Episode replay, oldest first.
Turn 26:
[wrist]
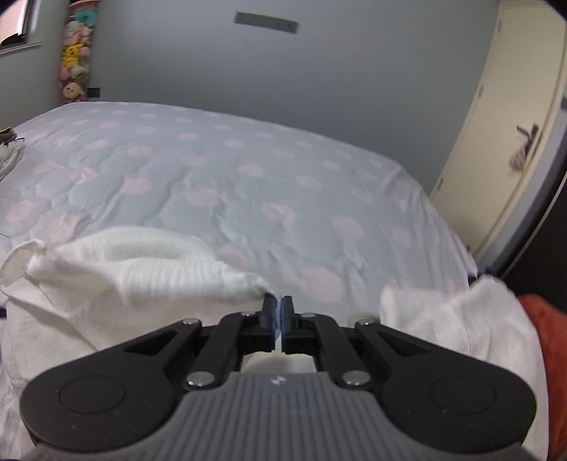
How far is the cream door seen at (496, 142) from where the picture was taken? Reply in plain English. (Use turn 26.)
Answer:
The depth of the cream door seen at (496, 142) is 1224mm.
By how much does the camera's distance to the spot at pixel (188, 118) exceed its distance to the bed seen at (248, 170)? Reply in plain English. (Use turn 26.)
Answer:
Depth-wise, the spot at pixel (188, 118) exceeds the bed seen at (248, 170) by 260mm.
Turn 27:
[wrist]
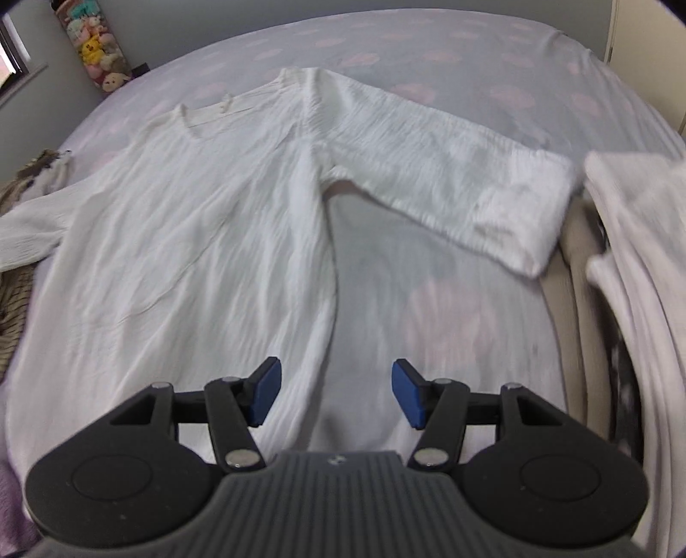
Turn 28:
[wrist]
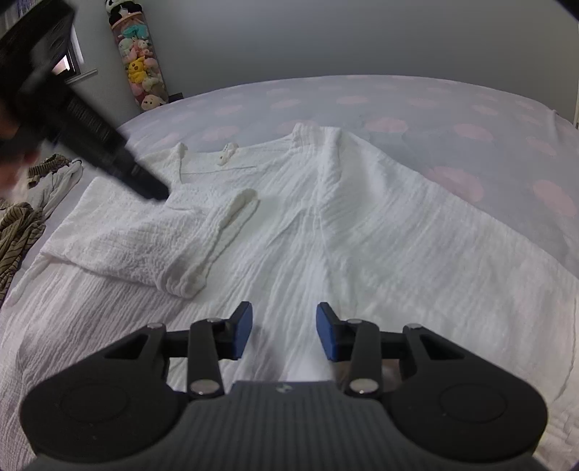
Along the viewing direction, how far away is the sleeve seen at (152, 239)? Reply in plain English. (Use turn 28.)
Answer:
Looking through the camera, the sleeve seen at (152, 239) is about 266mm away.
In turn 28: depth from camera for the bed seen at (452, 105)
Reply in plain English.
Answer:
By my estimate, the bed seen at (452, 105) is 456mm from the camera.
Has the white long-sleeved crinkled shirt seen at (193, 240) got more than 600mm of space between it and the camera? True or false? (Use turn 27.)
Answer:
false
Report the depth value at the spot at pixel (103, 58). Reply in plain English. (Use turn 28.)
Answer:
The spot at pixel (103, 58) sits 1322mm from the camera.
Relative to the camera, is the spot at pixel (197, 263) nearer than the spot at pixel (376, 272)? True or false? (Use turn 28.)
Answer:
false
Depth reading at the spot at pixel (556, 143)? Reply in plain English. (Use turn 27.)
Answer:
From where the picture was taken, the spot at pixel (556, 143) is about 296mm away.
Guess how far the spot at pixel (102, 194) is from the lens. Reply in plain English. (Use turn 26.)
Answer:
The depth of the spot at pixel (102, 194) is 436mm.
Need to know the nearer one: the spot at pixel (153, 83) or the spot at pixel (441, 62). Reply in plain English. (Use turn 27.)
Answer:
Out of the spot at pixel (153, 83) and the spot at pixel (441, 62), closest to the camera is the spot at pixel (441, 62).
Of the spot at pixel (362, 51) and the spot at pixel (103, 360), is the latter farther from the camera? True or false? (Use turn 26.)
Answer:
false
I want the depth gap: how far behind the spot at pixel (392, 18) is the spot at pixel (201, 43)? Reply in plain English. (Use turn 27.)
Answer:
Relative to the spot at pixel (392, 18), the spot at pixel (201, 43) is further back by 734mm.
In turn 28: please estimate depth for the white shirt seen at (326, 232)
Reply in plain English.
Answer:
The distance from the camera to the white shirt seen at (326, 232) is 227mm.
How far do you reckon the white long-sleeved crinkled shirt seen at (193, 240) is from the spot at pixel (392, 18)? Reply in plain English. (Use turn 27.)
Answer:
The direct distance between the white long-sleeved crinkled shirt seen at (193, 240) and the spot at pixel (392, 18) works out to 831mm.
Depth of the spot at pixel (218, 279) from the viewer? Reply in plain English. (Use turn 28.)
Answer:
The distance from the camera to the spot at pixel (218, 279) comes out to 213mm.
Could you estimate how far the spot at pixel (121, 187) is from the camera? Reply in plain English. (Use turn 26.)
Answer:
The camera is separated from the spot at pixel (121, 187) by 469mm.
